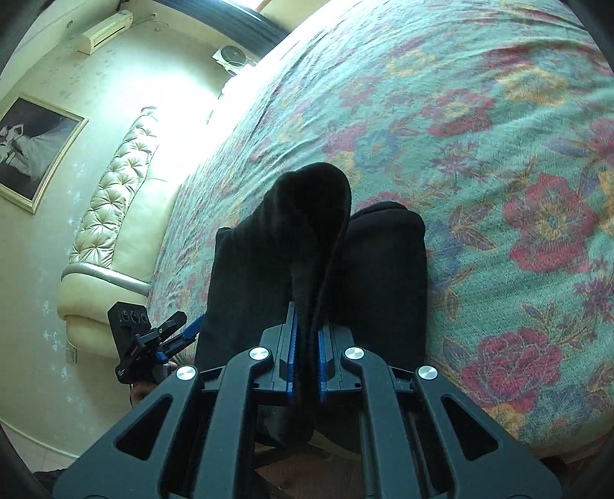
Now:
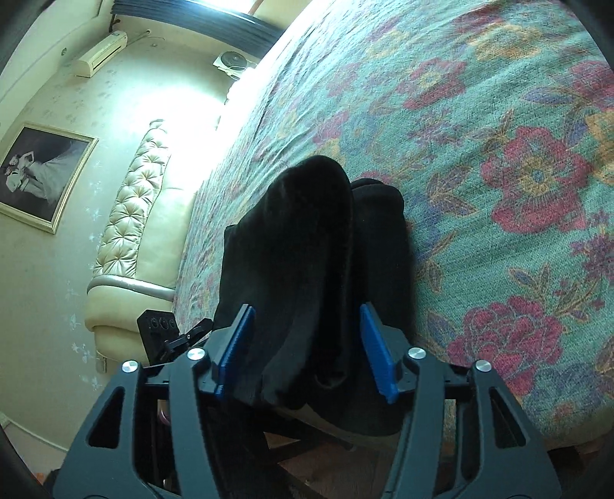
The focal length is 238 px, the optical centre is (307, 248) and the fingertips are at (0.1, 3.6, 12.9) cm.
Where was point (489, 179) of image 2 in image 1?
[510, 219]
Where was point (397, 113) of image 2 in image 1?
[421, 137]
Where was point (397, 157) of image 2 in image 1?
[419, 182]
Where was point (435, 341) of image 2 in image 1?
[449, 366]
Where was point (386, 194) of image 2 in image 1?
[409, 221]
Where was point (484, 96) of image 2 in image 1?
[510, 137]
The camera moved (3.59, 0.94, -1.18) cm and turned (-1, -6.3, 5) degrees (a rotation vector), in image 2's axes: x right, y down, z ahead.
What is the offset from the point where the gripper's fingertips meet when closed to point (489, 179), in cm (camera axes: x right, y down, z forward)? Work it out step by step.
Same point in image 1: (510, 219)
Lens distortion: too large to triangulate
Depth ≈ 11.9 cm
Right of the camera ≈ 12.2 cm
Down from the camera ≈ -4.6 cm
From the fingertips = (right, down, depth) - fingertips = (12.2, -4.6, 11.9) - (0.1, 3.6, 12.9) = (12.1, -8.2, -1.0) cm
Is that point where the fingertips would close? no
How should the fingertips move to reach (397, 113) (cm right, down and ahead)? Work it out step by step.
Same point in image 1: (421, 137)
Lens distortion: too large to triangulate
Depth ≈ 20.0 cm
Right of the camera ≈ 9.1 cm
Down from the camera ≈ -13.7 cm
From the fingertips = (right, down, depth) - fingertips = (9.1, -13.7, 20.0) - (0.1, 3.6, 12.9) = (9.0, -17.3, 7.1) cm
Is that point where the fingertips would close? no
